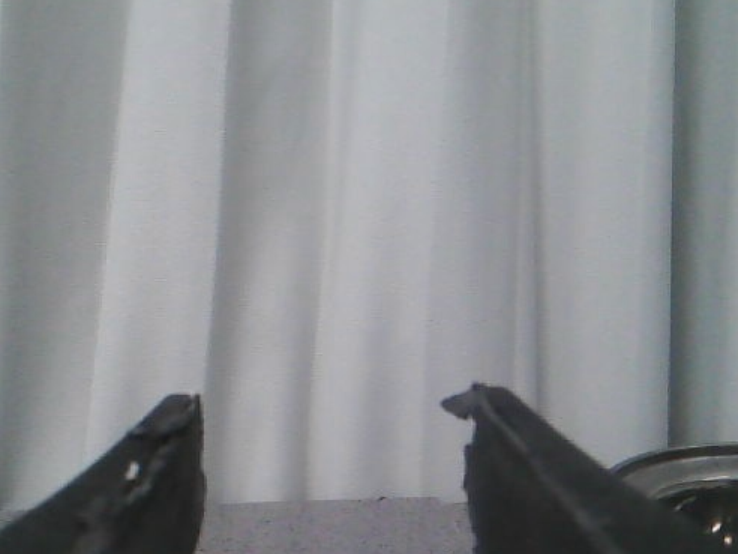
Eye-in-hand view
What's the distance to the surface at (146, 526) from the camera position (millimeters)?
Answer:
80mm
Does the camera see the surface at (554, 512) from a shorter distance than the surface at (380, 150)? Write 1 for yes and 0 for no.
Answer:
1
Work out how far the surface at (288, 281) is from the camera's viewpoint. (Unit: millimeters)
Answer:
658mm
